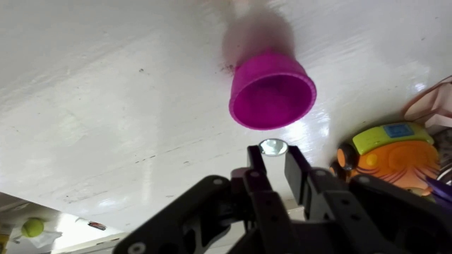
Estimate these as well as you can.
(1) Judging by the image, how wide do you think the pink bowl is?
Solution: Something like 0.054 m.
